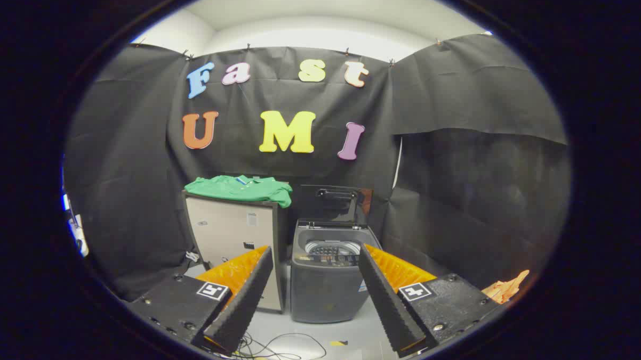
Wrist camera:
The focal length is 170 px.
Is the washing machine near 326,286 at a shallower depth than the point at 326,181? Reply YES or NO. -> YES
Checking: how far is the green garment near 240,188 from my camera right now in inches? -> 23.4 in
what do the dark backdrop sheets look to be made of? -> black fabric
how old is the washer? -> can't tell from the photo
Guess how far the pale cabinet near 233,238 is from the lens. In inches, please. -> 21.1 in
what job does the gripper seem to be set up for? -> It looks like loading laundry into the open washing machine.
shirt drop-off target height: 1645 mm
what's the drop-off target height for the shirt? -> The shirt drop-off target height is 1645 mm.
